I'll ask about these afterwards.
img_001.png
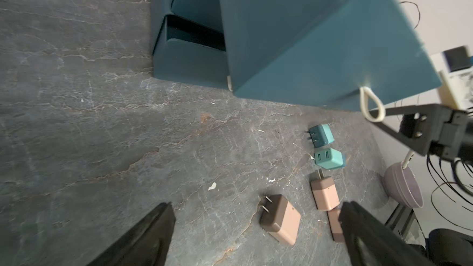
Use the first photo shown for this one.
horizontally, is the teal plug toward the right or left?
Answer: right
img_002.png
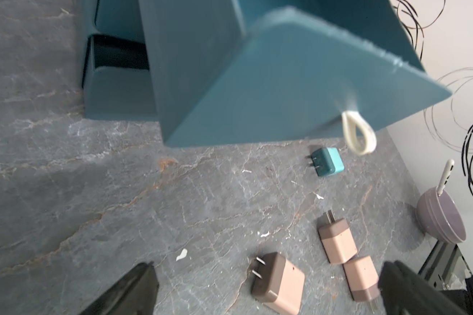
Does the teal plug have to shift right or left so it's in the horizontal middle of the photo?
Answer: left
